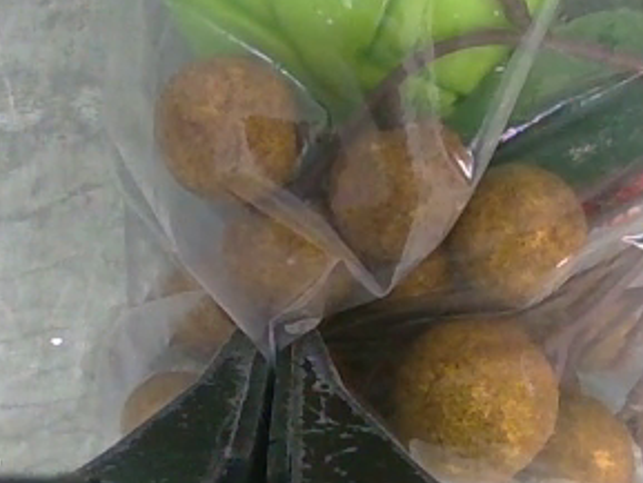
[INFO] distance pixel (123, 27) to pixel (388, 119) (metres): 0.062
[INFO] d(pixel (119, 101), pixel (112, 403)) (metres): 0.069
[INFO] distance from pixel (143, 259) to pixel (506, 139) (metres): 0.082
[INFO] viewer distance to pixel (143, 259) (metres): 0.186
